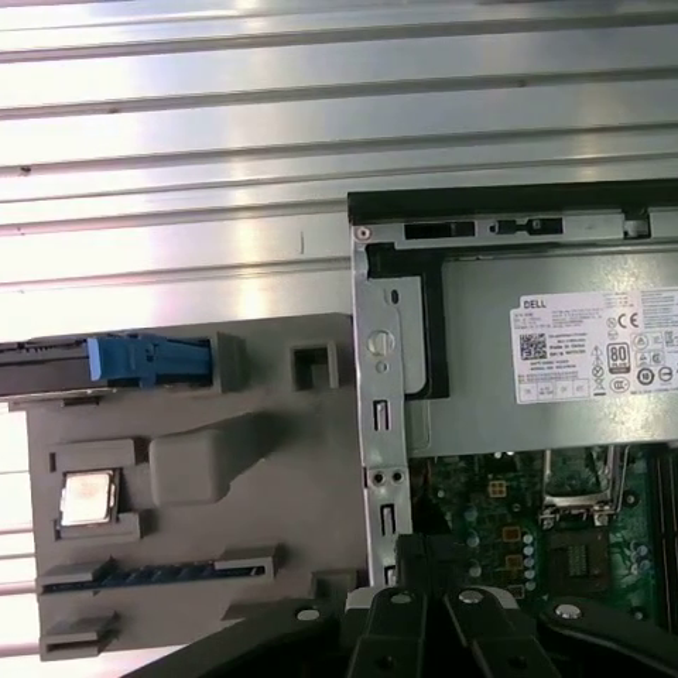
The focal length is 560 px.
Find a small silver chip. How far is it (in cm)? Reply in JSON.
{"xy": [89, 490], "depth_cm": 35.5}
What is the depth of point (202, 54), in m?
0.385
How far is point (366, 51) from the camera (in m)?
0.388
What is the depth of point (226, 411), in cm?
36.8
